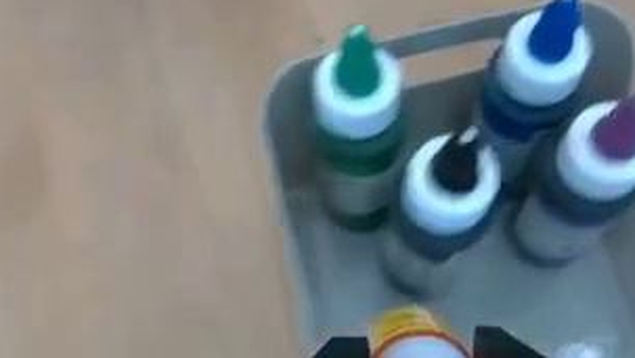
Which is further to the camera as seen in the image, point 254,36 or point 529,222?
point 254,36

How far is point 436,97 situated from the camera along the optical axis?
27.9 cm

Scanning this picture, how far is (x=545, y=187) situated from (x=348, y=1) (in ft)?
0.546

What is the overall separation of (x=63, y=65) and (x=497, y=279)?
0.763ft

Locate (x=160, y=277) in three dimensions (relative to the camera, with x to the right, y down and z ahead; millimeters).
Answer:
(-69, 44, 299)

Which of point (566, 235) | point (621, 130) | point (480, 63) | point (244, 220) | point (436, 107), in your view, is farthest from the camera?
point (480, 63)

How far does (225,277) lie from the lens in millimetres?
297

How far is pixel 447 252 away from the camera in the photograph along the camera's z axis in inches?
8.98

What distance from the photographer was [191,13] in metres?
0.353

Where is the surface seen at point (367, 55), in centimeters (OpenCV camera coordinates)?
(1.5, -3.6, 20.4)

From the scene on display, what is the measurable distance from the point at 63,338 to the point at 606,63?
0.245m

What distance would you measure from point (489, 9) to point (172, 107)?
6.45 inches

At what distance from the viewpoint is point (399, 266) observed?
0.260 meters

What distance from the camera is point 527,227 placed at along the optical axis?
0.847ft

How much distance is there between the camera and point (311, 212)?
0.304 meters

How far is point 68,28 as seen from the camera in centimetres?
35.4

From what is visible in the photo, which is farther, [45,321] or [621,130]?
[45,321]

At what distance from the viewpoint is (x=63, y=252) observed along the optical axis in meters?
0.306

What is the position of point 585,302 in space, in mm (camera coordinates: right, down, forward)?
(114, 53, 280)

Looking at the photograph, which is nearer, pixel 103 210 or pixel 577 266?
pixel 577 266

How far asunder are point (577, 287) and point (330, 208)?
111 millimetres

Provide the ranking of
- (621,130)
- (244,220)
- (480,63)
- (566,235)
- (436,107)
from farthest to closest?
(480,63) → (244,220) → (436,107) → (566,235) → (621,130)

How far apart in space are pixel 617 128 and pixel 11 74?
28.4cm
